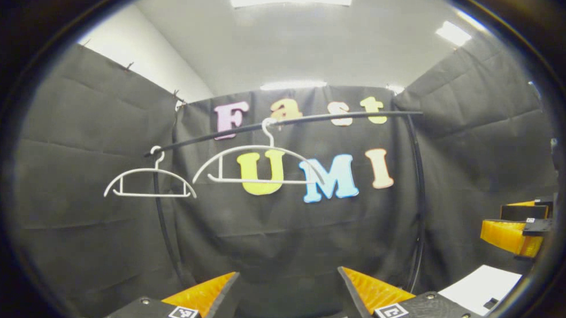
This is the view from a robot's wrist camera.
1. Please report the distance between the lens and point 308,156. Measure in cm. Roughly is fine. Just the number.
121
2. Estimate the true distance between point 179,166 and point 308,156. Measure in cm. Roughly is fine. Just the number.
94
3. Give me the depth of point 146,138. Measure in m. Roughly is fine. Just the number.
1.01
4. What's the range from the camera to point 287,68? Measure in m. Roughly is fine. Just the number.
2.64
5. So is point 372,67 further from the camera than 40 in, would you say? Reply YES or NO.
YES.
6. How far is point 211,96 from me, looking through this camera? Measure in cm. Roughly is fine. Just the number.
289
